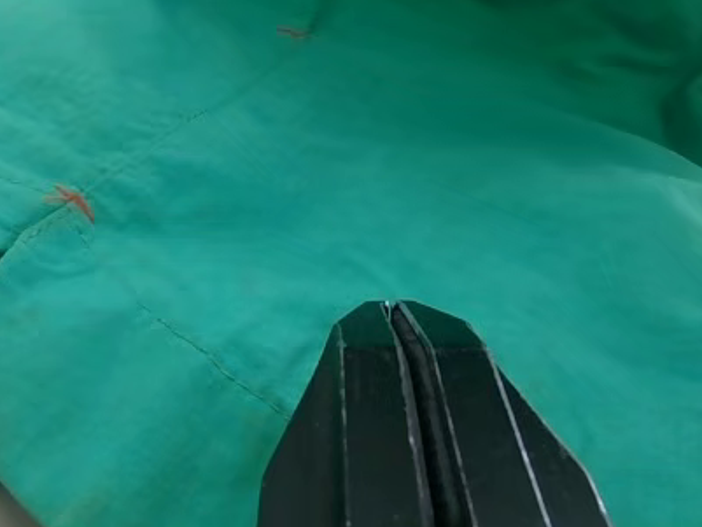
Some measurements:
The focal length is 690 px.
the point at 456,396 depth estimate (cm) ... 7
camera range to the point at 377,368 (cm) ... 7
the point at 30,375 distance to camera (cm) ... 9
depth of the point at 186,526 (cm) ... 8
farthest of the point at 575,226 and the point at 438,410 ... point at 575,226
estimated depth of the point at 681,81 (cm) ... 22
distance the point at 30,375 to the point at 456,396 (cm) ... 6
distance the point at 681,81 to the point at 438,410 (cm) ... 19
